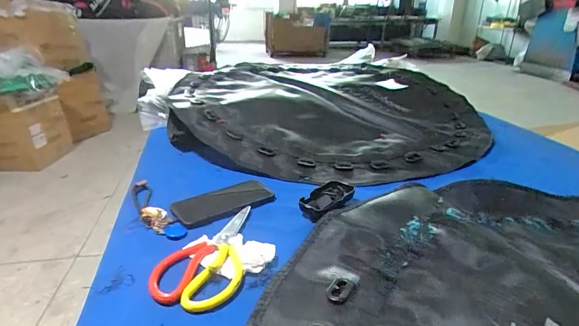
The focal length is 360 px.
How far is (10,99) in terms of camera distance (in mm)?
2293

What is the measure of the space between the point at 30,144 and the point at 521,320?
2874 millimetres

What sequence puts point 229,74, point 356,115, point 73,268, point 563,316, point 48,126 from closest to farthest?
1. point 563,316
2. point 356,115
3. point 229,74
4. point 73,268
5. point 48,126

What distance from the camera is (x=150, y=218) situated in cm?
56.1

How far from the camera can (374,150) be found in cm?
83.5

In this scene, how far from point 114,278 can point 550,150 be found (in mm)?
979

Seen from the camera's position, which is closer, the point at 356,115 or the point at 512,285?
the point at 512,285

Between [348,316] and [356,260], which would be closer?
[348,316]

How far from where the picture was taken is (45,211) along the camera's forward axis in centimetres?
192.6

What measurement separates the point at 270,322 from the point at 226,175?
411 mm

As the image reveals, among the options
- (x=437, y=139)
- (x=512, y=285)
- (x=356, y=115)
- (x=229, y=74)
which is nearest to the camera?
(x=512, y=285)

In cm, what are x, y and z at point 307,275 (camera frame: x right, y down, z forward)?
(2.3, 14.1, 45.6)

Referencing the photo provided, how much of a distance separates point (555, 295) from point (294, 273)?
294 mm

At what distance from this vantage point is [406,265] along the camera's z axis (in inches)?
17.87

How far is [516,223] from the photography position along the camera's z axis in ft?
1.812

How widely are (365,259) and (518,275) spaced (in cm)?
17.7

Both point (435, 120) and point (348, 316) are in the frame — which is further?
point (435, 120)

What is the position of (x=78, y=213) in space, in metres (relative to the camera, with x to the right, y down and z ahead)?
(-1.129, 0.269, 1.941)

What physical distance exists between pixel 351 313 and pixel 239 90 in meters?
0.793

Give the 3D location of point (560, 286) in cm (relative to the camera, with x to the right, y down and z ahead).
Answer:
(31.5, 14.4, 42.1)

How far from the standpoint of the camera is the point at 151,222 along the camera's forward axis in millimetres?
555

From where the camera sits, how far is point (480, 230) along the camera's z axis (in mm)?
508

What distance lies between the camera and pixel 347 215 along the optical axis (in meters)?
0.547
